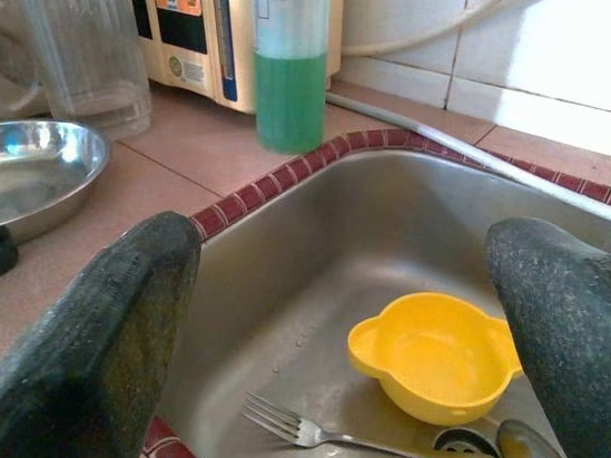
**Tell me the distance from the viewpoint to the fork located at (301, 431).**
Looks like 34 centimetres.

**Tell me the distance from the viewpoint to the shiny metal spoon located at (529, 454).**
Looks like 32 centimetres.

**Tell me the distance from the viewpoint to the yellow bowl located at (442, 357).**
Looks like 37 centimetres.

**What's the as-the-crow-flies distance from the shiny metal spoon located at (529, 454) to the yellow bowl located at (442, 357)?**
Around 9 centimetres, point to point.

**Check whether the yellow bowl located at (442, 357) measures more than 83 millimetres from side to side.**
Yes.

